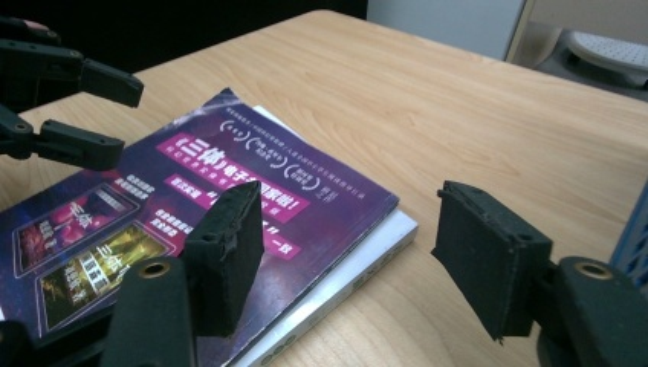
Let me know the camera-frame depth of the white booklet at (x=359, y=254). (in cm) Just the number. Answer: 19.1
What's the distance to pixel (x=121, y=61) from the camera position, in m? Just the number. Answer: 1.218
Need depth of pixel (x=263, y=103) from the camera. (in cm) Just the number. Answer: 34.8
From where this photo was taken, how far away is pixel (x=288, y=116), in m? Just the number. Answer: 0.328
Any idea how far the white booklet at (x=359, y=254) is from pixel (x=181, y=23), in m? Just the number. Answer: 1.415
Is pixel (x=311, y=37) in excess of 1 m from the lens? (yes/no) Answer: no
